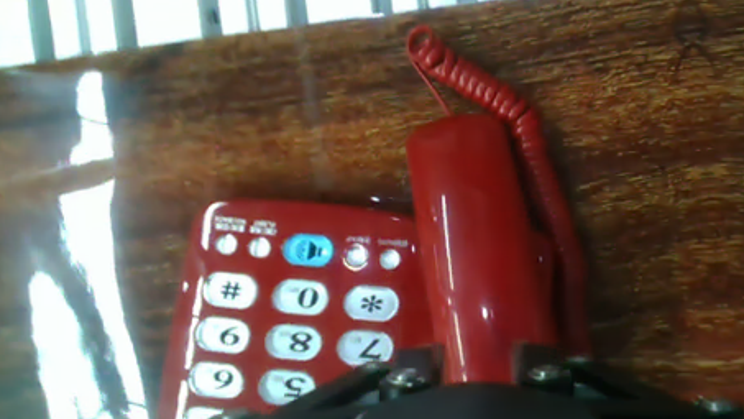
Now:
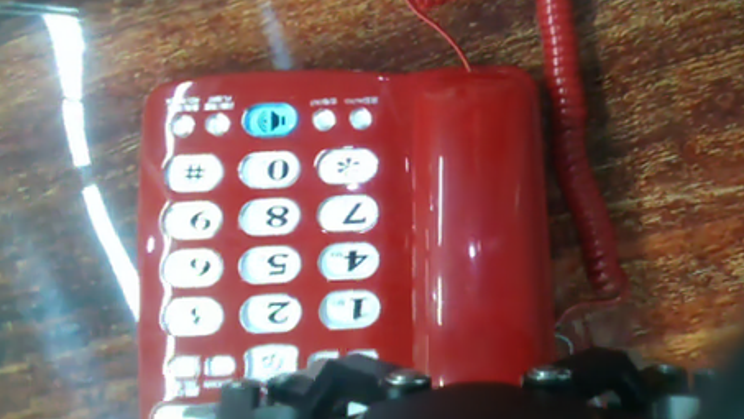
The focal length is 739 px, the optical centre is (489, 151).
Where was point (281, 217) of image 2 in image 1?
[304, 343]
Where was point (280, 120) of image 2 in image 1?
[316, 251]
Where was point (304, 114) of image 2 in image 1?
[340, 248]
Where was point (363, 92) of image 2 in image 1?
[395, 235]
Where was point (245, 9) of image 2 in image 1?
[297, 137]
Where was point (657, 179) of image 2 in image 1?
[648, 344]
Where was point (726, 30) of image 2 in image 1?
[728, 220]
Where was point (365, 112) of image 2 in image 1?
[394, 254]
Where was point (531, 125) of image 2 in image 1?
[542, 290]
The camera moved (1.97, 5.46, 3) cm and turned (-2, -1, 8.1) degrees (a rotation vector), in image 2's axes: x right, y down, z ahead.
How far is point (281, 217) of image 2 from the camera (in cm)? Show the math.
Match in image 1: (304, 343)
Lens distortion: small
Without the rotation = (304, 343) rotated by (2, 1, -8.1) degrees = (346, 338)
Parallax in y = 338 − 217 = 121 px
Pixels from centre = 338 − 151 = 187 px
Depth = (focal length × move down − pixels from centre × move ahead) ÷ parallax = (739 × 5.46 − 187 × 3) ÷ 121 = (4034.94 − 561) ÷ 121 = 3473.94 ÷ 121 = 28.7 cm
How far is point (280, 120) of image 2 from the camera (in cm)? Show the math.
Match in image 1: (316, 251)
Lens distortion: small
Without the rotation = (316, 251) rotated by (2, 1, -8.1) degrees = (344, 247)
Parallax in y = 247 − 120 = 127 px
Pixels from centre = 247 − 151 = 96 px
Depth = (focal length × move down − pixels from centre × move ahead) ÷ parallax = (739 × 5.46 − 96 × 3) ÷ 127 = (4034.94 − 288) ÷ 127 = 3746.94 ÷ 127 = 29.5 cm
